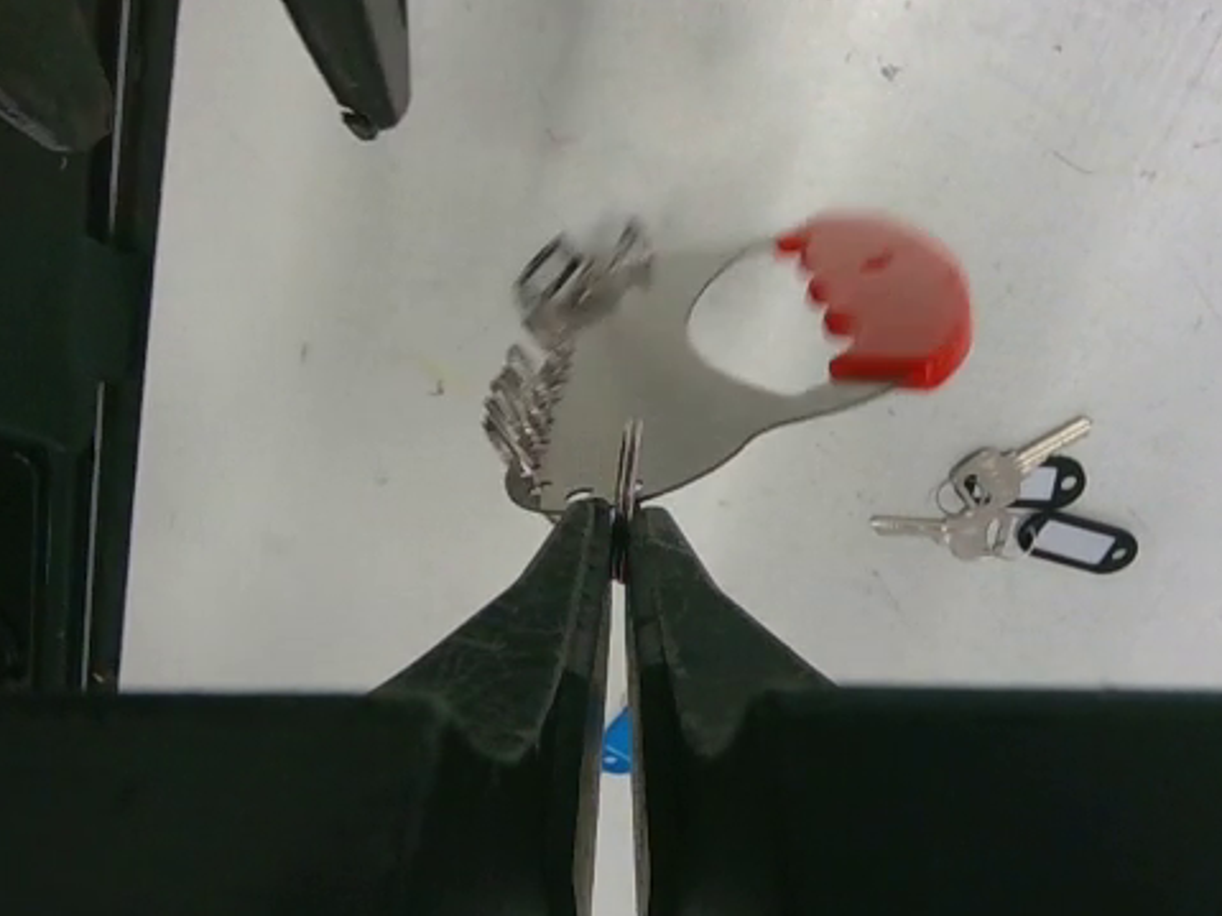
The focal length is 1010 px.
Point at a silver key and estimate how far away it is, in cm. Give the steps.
Position in the image: (991, 475)
Edges: (963, 498), (1086, 416)
Apparent size = √((1086 - 963)² + (498 - 416)²) = 148 px
Physical size ≈ 5.3 cm
Depth = focal length × physical size / apparent size = 1010 × 5.3 / 148 = 36.2 cm
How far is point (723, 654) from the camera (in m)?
0.087
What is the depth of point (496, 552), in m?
0.401
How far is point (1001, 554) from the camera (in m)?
0.390
